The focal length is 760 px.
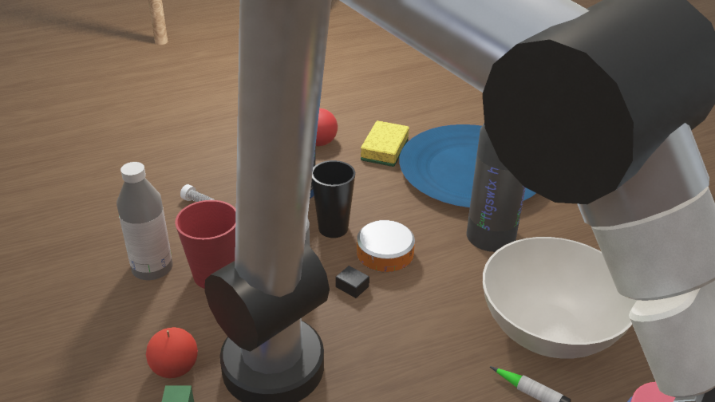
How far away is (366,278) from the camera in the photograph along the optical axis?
1.063 m

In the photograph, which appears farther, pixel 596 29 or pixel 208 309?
pixel 208 309

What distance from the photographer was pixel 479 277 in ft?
3.605

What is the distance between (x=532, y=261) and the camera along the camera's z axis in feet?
3.491

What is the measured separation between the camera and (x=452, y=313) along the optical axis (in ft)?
3.415

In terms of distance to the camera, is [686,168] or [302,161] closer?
[686,168]

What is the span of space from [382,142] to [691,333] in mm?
934

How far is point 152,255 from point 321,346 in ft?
0.938

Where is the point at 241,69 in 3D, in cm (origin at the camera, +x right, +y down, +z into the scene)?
(-9.9, -11.2, 65.1)

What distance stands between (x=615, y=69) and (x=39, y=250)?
968 millimetres

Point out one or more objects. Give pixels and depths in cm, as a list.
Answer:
- bottle [143,225]: 102.5 cm
- bowl [555,297]: 105.9 cm
- cup [333,196]: 110.6 cm
- sponge [385,143]: 132.4 cm

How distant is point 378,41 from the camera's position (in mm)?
1710

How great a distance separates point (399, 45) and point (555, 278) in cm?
79.6

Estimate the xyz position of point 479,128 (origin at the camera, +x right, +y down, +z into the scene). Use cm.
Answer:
(22.2, -13.3, 139.2)

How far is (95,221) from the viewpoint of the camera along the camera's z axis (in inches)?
46.76

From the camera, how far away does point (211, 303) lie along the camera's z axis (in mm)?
874

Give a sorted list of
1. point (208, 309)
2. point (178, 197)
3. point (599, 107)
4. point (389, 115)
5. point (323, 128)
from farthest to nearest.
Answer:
point (389, 115)
point (323, 128)
point (178, 197)
point (208, 309)
point (599, 107)

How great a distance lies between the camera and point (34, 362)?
0.962 m
